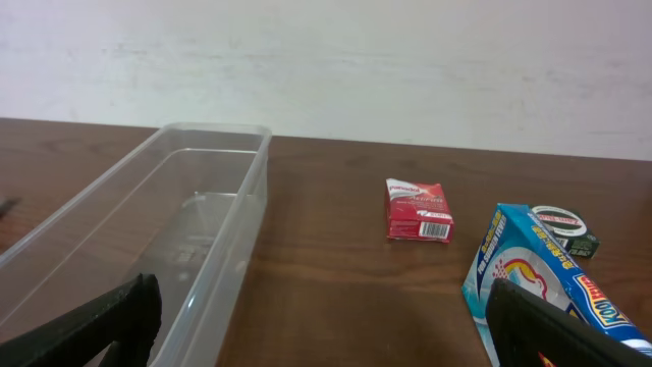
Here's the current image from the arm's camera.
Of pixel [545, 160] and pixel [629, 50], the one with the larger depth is pixel [545, 160].
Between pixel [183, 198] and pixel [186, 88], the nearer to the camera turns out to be pixel [183, 198].
